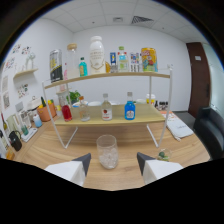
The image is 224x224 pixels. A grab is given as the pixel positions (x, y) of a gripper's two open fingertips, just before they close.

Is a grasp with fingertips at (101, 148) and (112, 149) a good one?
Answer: No

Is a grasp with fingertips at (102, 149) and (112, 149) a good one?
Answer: No

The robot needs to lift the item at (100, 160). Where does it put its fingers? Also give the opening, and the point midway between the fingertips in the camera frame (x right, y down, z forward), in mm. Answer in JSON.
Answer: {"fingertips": [[94, 149], [119, 145]], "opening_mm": 83, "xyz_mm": [-15, 113, 266]}

